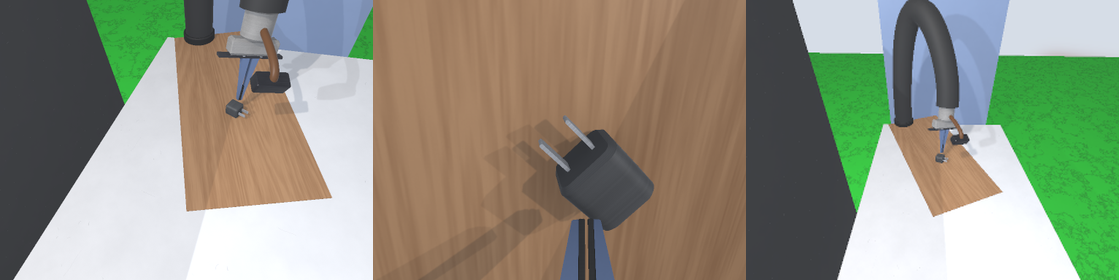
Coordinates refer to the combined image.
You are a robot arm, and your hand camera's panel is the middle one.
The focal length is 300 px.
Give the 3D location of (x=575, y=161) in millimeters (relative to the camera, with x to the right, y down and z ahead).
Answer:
(7, 9, 115)

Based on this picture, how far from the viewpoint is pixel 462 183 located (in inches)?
4.98

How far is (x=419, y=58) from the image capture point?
0.356 ft

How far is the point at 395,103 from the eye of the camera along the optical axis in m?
0.112

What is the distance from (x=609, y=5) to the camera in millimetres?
110

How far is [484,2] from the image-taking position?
10.5 cm

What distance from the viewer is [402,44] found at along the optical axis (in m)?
0.106

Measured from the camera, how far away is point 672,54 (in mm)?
119

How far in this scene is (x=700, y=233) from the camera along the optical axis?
0.511 ft

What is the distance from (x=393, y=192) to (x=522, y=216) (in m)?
0.052

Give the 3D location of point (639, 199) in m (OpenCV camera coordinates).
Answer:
(0.031, 0.023, 0.110)

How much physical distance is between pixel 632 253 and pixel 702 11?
0.391 feet

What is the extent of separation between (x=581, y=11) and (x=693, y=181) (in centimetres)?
9.6

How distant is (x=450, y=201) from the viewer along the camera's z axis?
0.128 meters

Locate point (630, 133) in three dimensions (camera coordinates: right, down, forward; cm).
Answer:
(3.2, -0.3, 12.9)
